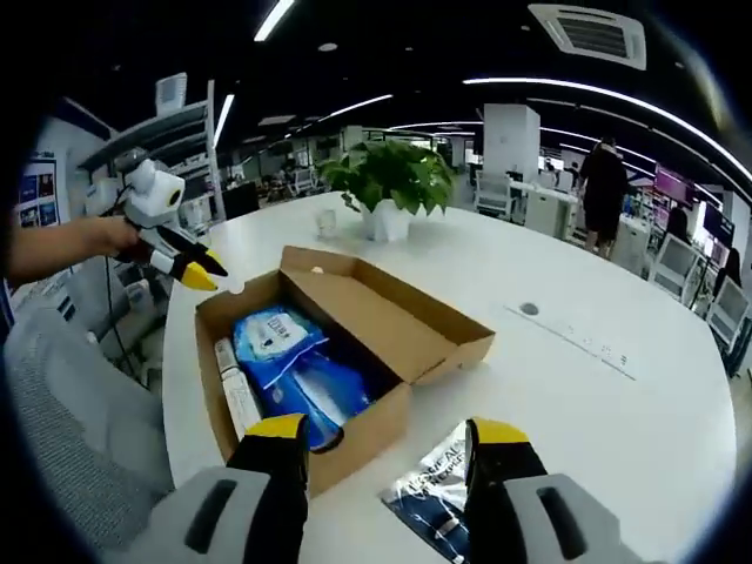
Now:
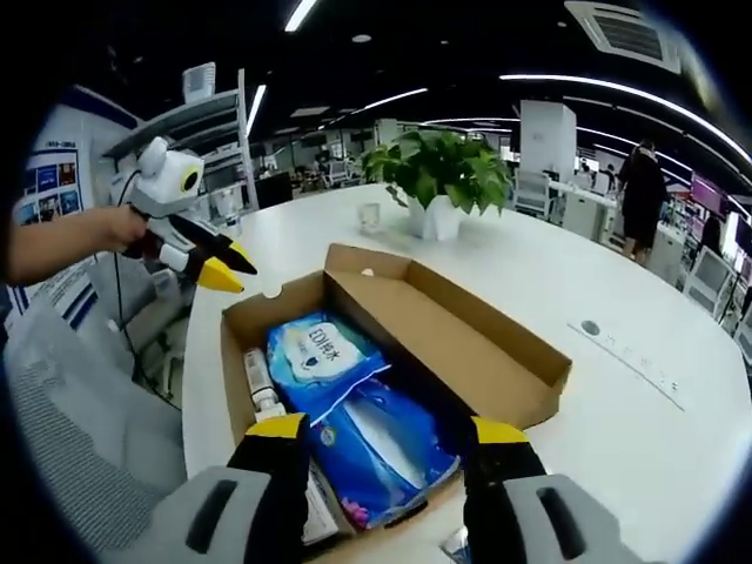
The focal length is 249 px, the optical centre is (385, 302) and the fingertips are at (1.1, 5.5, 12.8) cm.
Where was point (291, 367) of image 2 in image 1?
[253, 349]
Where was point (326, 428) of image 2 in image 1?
[276, 389]
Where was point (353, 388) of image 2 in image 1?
[297, 357]
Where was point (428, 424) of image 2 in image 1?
[357, 382]
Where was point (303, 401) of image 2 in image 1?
[261, 372]
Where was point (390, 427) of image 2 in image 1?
[326, 385]
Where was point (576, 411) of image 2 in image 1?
[505, 376]
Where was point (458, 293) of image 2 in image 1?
[395, 283]
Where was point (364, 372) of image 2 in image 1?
[307, 344]
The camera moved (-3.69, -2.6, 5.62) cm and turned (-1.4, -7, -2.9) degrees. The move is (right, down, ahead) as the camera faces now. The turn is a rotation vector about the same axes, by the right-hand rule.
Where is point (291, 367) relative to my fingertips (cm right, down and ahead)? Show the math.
Match in image 1: (253, 349)
Lens distortion: noticeable, but triangulation still works here
With the camera's turn undone = (253, 349) rotated by (1.4, 7, 2.9) degrees = (288, 335)
Shift in y = 335 − 367 = -32 px
Pixels from centre = 335 − 302 = 33 px
Depth = (focal length × move down − pixels from centre × move ahead) / shift = (249 × (-2.6) − 33 × 5.62) / (-32) = (-647.4 − 185.46) / (-32) = -832.86 / (-32) = 26.0 cm
Right of the camera ≈ -10.5 cm
Down from the camera ≈ 7.3 cm
Offset = (right, down, depth) − fingertips = (-10.5, 7.3, 26.0) − (1.1, 5.5, 12.8) = (-11.6, 1.8, 13.2) cm
Between the fingers? no
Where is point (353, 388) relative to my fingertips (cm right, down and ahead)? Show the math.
Match in image 1: (297, 357)
Lens distortion: small
With the camera's turn undone = (297, 357) rotated by (1.4, 7, 2.9) degrees = (328, 345)
Shift in y = 345 − 388 = -43 px
Pixels from centre = 345 − 302 = 43 px
Depth = (focal length × move down − pixels from centre × move ahead) / shift = (249 × (-2.6) − 43 × 5.62) / (-43) = (-647.4 − 241.66) / (-43) = -889.06 / (-43) = 20.7 cm
Right of the camera ≈ -2.8 cm
Down from the camera ≈ 7.5 cm
Offset = (right, down, depth) − fingertips = (-2.8, 7.5, 20.7) − (1.1, 5.5, 12.8) = (-3.9, 2.0, 7.9) cm
Between the fingers? no
